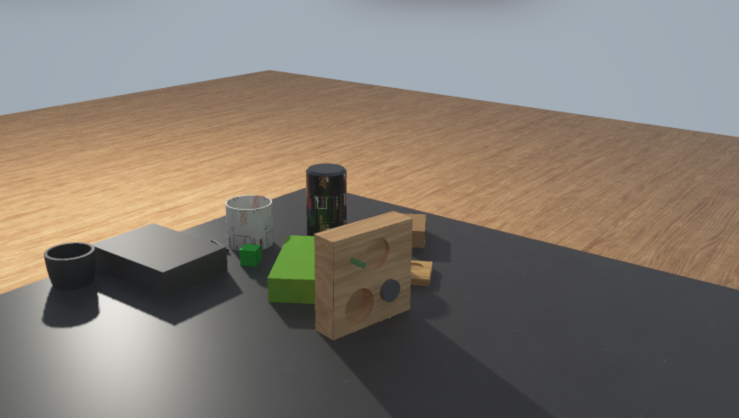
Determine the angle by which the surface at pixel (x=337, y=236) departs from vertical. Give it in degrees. 88 deg
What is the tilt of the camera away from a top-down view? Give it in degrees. 71 deg
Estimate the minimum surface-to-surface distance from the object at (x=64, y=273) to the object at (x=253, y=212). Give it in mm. 210 mm
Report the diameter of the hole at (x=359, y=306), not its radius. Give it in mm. 48 mm
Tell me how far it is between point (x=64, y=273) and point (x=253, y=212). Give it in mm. 289 mm
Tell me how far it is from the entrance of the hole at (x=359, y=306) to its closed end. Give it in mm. 21 mm
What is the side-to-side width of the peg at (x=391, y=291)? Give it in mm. 30 mm
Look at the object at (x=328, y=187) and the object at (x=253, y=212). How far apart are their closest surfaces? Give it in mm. 56 mm
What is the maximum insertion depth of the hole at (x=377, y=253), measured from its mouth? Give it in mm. 7 mm
